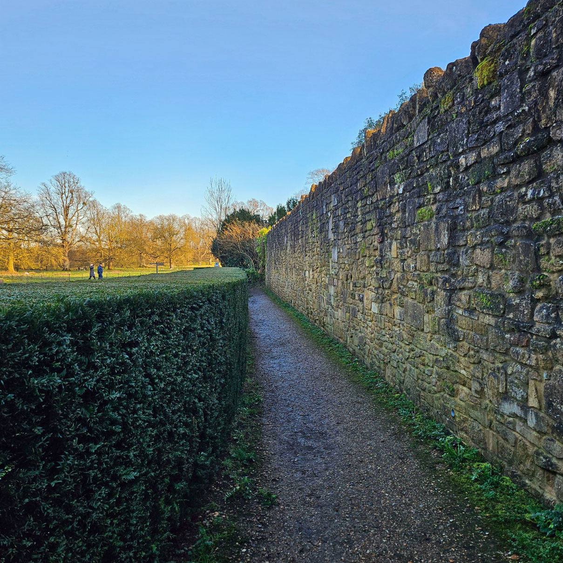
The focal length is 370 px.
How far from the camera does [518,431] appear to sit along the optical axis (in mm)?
2877

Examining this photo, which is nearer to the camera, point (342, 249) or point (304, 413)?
point (304, 413)

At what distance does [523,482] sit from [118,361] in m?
3.02

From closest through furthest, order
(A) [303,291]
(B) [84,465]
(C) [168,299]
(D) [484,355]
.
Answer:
(B) [84,465]
(C) [168,299]
(D) [484,355]
(A) [303,291]

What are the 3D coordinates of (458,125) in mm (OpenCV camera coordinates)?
(1766, -1557, 3730)

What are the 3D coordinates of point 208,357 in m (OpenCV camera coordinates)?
(-0.69, 0.73, 3.57)

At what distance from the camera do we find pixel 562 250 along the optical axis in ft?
8.14

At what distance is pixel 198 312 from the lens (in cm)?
332

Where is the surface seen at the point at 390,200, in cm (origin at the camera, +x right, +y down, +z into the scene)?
(159, -118, 548)

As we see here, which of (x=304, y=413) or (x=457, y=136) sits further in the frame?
(x=304, y=413)

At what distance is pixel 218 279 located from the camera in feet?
18.9

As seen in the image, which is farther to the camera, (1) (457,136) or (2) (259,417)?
(2) (259,417)

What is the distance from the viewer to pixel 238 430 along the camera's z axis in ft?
14.2

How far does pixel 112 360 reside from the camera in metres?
1.81

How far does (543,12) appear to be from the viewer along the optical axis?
269 cm

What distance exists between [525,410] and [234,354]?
3316 mm

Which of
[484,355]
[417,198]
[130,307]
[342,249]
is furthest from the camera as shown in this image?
[342,249]

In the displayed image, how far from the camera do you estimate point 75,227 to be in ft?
114

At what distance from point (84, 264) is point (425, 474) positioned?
37.8 m

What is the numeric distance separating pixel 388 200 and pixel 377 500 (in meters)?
3.97

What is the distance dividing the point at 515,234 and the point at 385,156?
125 inches

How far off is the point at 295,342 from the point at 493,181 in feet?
21.0

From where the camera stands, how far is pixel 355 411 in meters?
4.81
